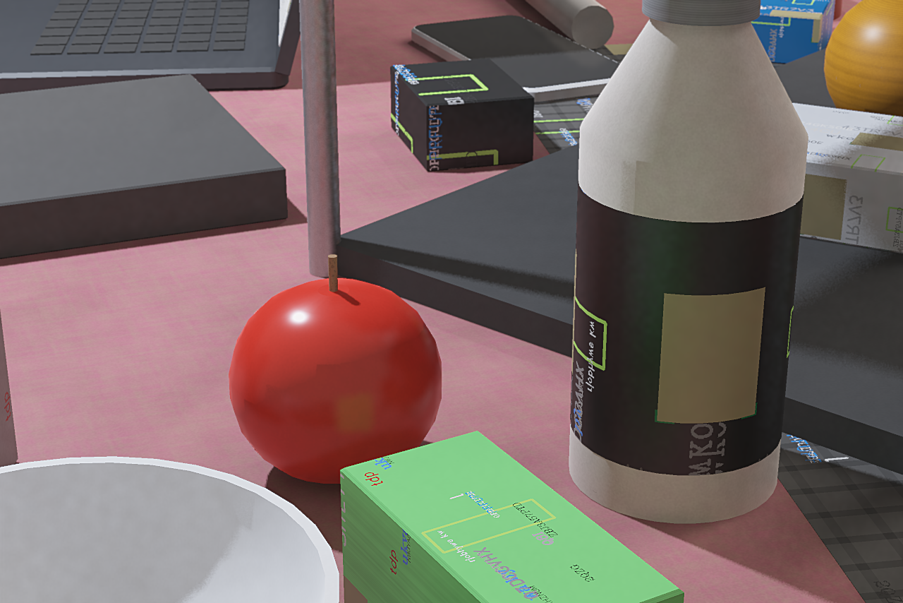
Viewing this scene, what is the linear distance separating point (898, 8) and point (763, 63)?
303mm

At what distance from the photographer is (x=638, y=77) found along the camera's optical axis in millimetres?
412

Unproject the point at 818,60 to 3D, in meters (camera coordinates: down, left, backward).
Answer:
(-0.125, -0.190, -0.841)

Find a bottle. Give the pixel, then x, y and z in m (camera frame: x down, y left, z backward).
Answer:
(686, 270), at (-0.008, -0.060, -0.413)

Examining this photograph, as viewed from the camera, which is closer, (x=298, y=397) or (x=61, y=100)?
(x=298, y=397)

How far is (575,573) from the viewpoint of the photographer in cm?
34.0

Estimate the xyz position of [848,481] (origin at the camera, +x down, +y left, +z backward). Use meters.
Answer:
(0.051, -0.113, -0.463)

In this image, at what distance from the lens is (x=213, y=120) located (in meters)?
0.709

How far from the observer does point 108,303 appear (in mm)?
581

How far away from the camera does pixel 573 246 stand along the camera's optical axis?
599mm

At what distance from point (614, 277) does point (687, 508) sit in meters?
0.068

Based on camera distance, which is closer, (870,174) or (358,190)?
(870,174)

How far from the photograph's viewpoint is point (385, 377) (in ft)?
1.426

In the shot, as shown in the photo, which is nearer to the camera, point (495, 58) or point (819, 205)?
point (819, 205)

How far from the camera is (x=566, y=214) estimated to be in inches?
24.81

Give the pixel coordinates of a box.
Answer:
(461, 114)

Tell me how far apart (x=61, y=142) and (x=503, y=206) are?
0.191 metres

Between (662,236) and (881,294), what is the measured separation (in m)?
0.175

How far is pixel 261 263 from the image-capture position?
0.616m
